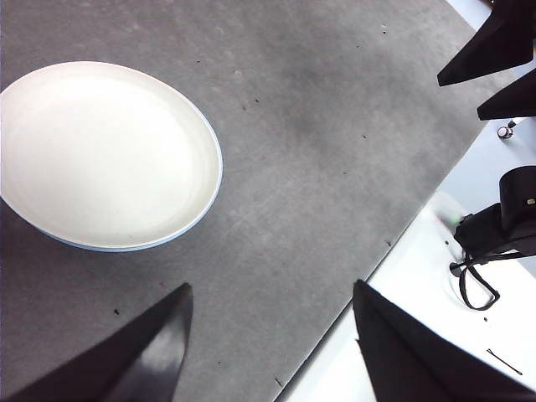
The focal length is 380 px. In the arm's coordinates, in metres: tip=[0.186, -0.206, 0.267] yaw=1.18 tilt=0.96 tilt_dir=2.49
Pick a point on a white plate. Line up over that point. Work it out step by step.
White plate: at (112, 167)
Spot straight below the gripper: (175, 381)
Gap right in the picture ≈ -0.083 m
Gap up in the picture ≈ 0.171 m
Picture right, in the arm's axes = (cos(yaw), sin(yaw)) = (cos(1.18), sin(1.18)) = (0.381, 0.925)
Picture up, in the arm's axes = (-sin(yaw), cos(yaw)) = (-0.925, 0.381)
Move = gap right · picture right + gap up · picture up = -0.083 · (0.381, 0.925) + 0.171 · (-0.925, 0.381) = (-0.190, -0.012) m
New position = tip + move = (0.186, -0.206) + (-0.190, -0.012) = (-0.004, -0.218) m
Distance to move = √((-0.190)² + (-0.012)²) = 0.190 m
Lined up before moving (within 0.02 m)? 0.190 ≥ 0.02, so no
